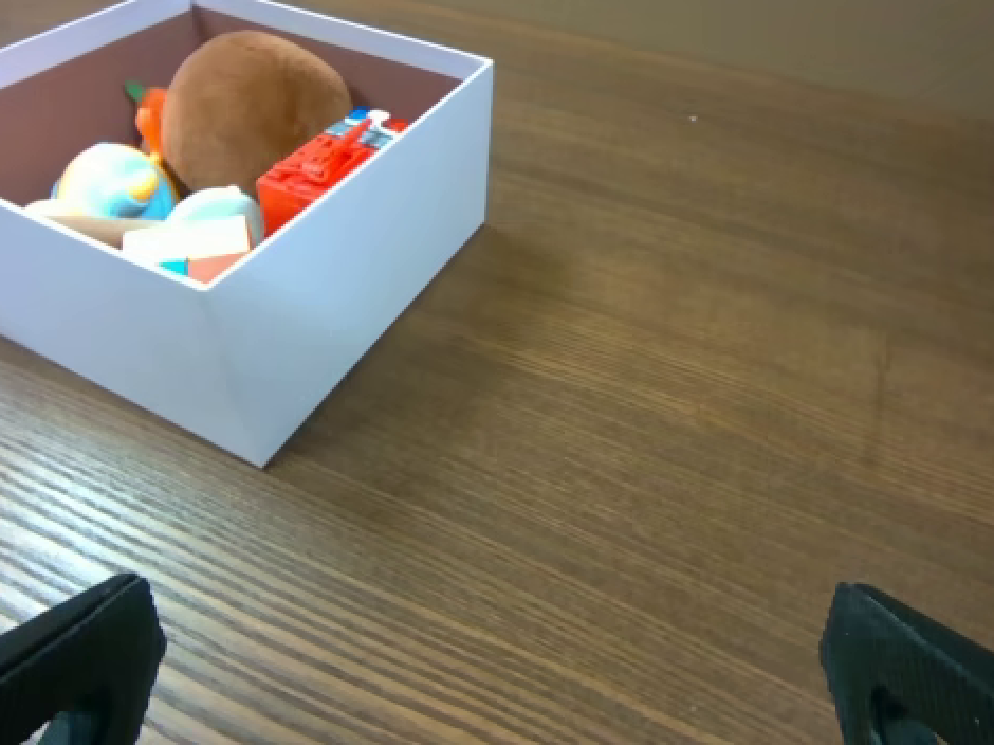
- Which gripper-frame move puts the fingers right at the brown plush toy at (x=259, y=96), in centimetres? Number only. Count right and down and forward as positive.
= -11, -5, +27
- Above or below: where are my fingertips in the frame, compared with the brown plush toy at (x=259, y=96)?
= below
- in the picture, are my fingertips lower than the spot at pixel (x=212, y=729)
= no
